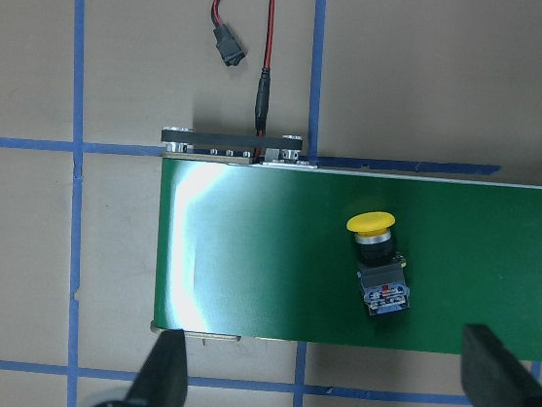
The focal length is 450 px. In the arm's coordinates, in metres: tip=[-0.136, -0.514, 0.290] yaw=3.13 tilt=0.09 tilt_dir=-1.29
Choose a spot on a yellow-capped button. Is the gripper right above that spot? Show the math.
Yellow-capped button: at (370, 224)
Going straight down, the gripper lands at: (308, 234)
Error right in the image ≈ 0.050 m
Error up in the image ≈ 0.010 m
Image right, in the arm's axes = (cos(yaw), sin(yaw)) = (cos(3.13), sin(3.13)) = (-1.000, 0.012)
Image up, in the arm's axes = (-sin(yaw), cos(yaw)) = (-0.012, -1.000)
Move = error right × image right + error up × image up = 0.050 × (-1.000, 0.012) + 0.010 × (-0.012, -1.000) = (-0.050, -0.009) m
New position = tip + move = (-0.136, -0.514) + (-0.050, -0.009) = (-0.186, -0.523) m
Distance to move = √((-0.050)² + (-0.009)²) = 0.051 m
Lined up (within 0.02 m)? 0.051 ≥ 0.02, so no
